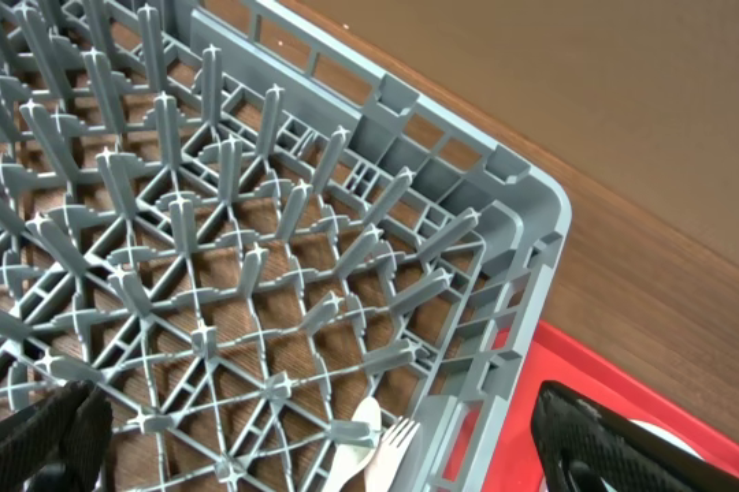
Query: If the camera pans left, will the rack at (526,205) drift toward the middle of the frame?
Result: No.
Query: To move the rack at (526,205) farther from the frame's centre, would a left or right pan of the camera help?
Result: Left.
